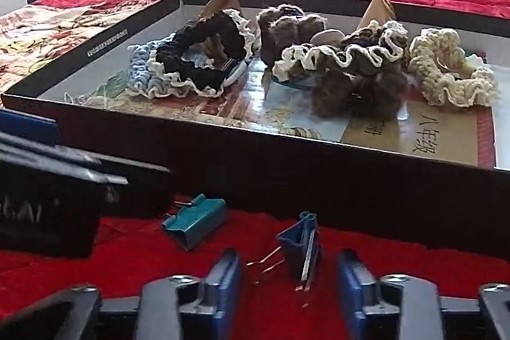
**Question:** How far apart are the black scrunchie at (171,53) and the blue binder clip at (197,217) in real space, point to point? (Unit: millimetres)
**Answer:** About 140 mm

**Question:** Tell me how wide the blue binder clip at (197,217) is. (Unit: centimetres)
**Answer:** About 2.8 cm

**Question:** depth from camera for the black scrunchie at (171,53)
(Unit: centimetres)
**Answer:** About 28.7 cm

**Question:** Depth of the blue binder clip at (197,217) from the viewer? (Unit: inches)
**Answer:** About 7.4 in

